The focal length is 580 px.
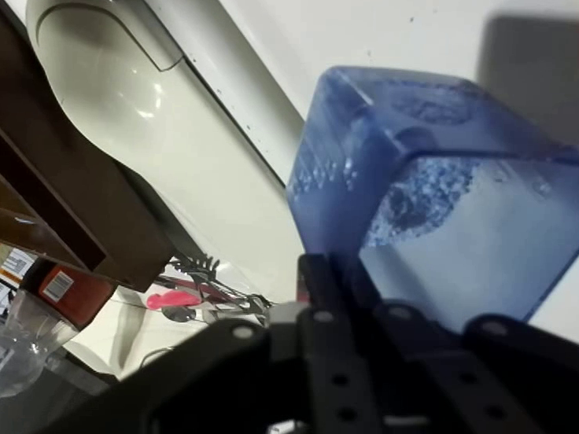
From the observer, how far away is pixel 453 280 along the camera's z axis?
0.178m

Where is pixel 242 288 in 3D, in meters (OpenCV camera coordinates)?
(-0.043, 0.065, 0.525)

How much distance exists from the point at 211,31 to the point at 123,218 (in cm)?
22.4

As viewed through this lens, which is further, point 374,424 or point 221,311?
point 221,311

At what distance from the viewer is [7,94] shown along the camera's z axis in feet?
1.195

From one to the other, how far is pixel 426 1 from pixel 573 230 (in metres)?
0.104

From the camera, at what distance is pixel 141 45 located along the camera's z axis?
295 mm

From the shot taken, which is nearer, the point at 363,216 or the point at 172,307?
the point at 363,216

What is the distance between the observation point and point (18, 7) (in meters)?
0.335

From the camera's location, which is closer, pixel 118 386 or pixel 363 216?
pixel 118 386

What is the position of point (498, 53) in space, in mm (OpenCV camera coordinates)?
(76, -60, 221)

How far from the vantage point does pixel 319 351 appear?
0.108 metres

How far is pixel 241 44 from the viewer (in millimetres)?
280

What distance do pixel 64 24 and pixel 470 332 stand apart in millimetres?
273

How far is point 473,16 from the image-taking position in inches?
8.40

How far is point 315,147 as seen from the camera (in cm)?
17.7

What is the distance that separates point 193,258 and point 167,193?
0.427ft

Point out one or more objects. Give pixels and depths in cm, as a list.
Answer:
- scoop [421, 101]: 15.8 cm
